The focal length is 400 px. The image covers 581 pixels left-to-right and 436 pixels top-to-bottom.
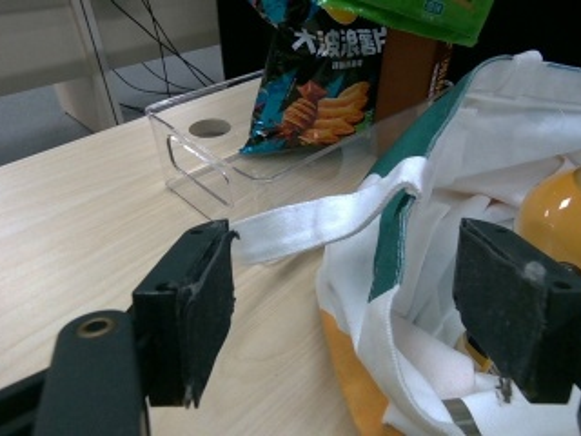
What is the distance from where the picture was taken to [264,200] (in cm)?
26.7

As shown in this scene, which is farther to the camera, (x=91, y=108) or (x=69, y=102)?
(x=69, y=102)

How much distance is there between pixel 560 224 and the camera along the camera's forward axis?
0.142m

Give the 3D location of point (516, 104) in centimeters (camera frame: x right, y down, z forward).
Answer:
(16.6, -8.3, 27.8)

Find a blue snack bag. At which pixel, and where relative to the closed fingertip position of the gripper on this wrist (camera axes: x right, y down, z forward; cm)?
(320, 82), offset (1.1, -13.0, 24.2)

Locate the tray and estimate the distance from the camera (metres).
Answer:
(202, 155), 0.290 metres

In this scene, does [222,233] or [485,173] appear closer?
[222,233]

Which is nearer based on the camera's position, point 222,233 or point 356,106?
point 222,233

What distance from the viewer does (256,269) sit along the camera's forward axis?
30.0cm

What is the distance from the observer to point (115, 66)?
153.4cm

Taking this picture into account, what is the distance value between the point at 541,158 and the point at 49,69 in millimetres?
1565

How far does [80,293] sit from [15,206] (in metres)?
0.138

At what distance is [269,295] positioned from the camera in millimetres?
281

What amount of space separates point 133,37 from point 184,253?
168.8 cm

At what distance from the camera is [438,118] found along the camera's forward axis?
0.202m

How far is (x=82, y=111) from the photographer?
5.905 feet

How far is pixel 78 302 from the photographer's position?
0.278 metres

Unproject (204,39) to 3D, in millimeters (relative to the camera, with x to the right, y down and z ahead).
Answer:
(-369, -772, 1721)

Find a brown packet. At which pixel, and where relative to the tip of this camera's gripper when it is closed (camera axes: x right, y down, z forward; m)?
[405, 77], offset (0.090, -0.137, 0.244)

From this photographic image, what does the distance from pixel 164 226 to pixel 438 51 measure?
28.1 cm
